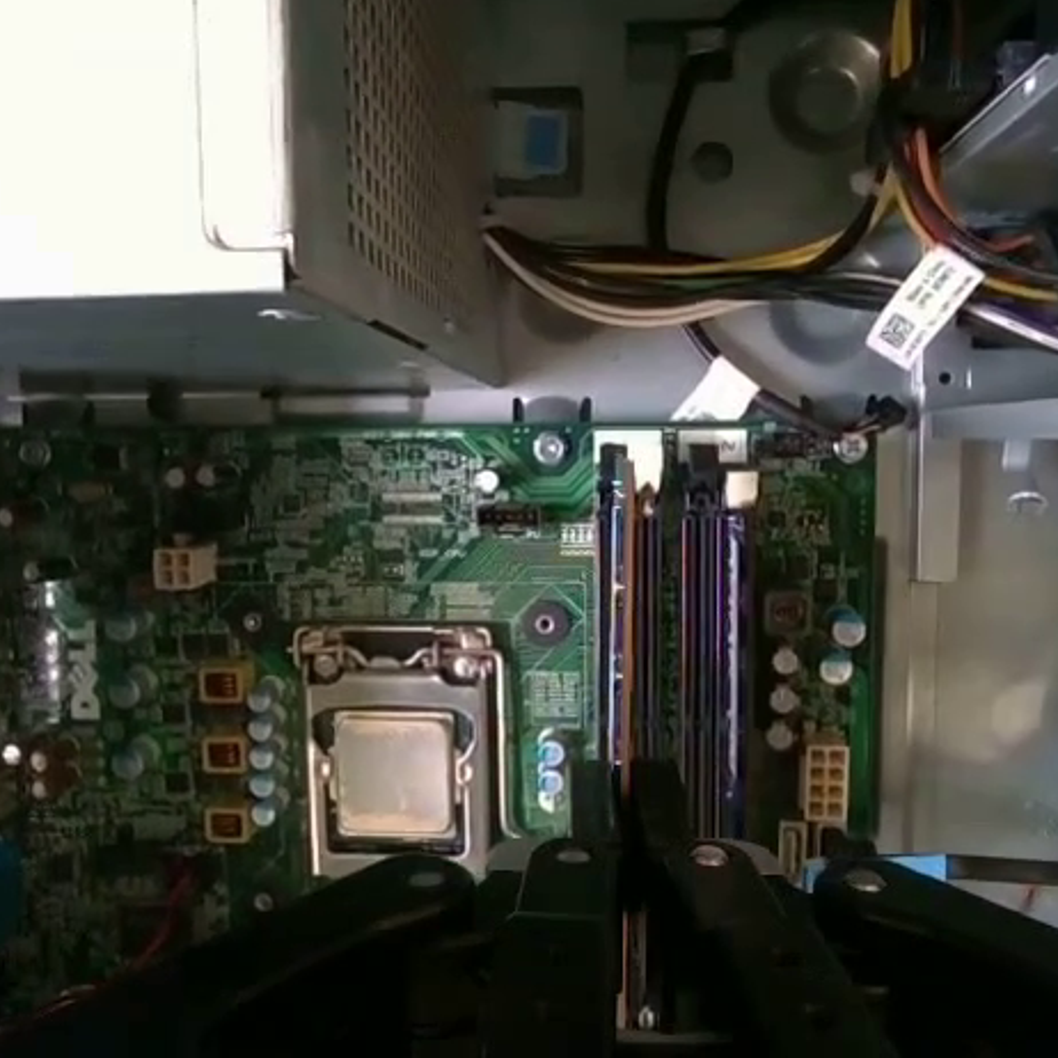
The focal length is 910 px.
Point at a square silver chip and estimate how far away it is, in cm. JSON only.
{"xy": [395, 759], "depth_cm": 22.6}
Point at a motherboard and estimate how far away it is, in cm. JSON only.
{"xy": [220, 667], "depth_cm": 22.7}
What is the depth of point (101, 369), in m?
0.16
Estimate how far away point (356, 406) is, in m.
0.23
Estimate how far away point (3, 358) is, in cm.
14.0
